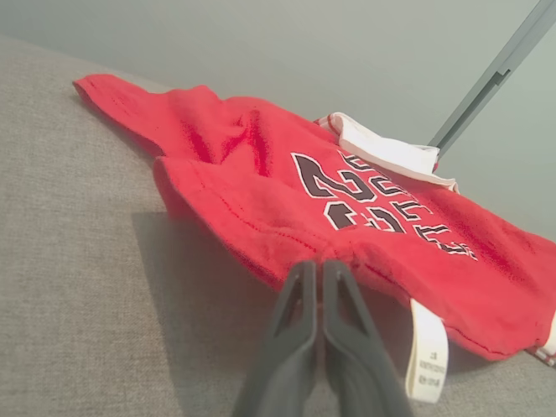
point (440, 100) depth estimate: 0.796 m.
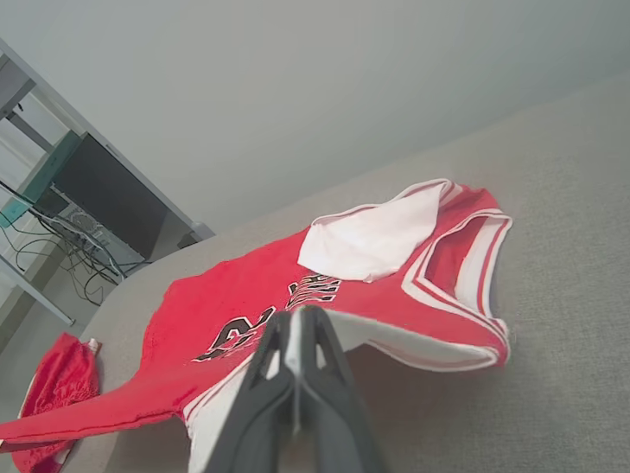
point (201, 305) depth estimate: 0.505 m.
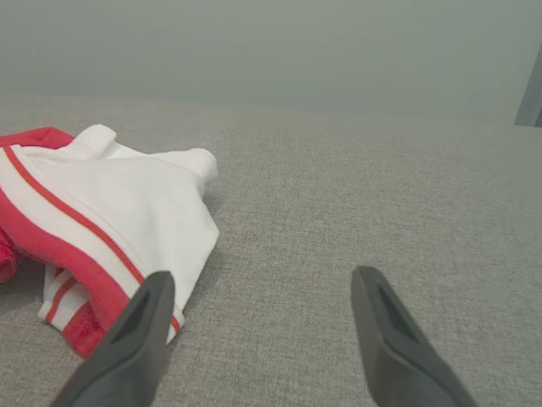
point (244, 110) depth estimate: 0.402 m.
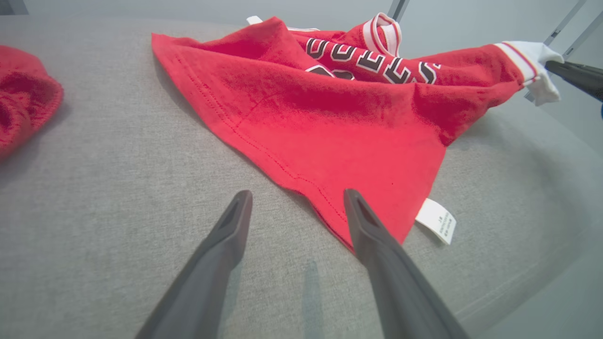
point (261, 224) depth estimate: 0.146 m.
